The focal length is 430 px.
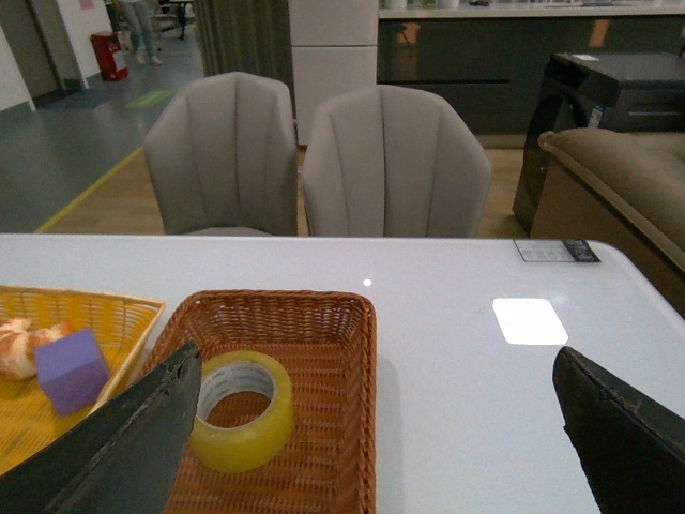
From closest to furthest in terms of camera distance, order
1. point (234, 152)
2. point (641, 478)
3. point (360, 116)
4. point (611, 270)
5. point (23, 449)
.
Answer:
point (641, 478)
point (23, 449)
point (611, 270)
point (360, 116)
point (234, 152)

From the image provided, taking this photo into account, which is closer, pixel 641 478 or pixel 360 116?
pixel 641 478

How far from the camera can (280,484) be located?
15.77 inches

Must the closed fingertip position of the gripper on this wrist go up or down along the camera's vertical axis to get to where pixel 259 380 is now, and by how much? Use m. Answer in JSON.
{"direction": "down", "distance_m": 0.106}

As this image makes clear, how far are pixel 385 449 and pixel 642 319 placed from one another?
463 mm

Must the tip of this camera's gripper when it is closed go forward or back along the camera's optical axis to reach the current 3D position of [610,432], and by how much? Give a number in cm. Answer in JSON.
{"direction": "back", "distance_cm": 2.0}

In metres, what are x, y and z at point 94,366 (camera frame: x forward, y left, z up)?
(0.460, 0.270, -0.114)

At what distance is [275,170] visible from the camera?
3.900 ft

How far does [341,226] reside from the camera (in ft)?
3.513

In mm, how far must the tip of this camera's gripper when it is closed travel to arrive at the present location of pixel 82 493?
61

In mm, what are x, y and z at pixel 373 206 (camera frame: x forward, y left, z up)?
(1079, -76, 142)

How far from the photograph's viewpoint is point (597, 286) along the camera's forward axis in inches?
27.59

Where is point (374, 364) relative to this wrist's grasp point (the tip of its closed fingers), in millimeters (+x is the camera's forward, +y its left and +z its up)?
(339, -24, -83)

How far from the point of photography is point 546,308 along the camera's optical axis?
653mm

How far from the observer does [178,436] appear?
8.7cm

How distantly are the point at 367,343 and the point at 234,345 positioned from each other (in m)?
0.185

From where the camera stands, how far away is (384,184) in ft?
3.486

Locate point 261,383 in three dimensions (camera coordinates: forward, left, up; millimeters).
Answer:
(462, 88, -132)

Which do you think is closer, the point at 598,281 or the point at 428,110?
the point at 598,281

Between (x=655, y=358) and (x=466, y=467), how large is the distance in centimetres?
33.6

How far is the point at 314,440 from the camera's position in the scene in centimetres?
43.7

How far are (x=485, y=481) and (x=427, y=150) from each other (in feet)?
2.582

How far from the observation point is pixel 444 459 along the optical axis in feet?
1.424

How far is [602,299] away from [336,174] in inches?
24.24

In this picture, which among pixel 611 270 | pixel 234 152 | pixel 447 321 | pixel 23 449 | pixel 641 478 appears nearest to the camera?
pixel 641 478

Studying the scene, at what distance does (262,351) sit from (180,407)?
459 millimetres
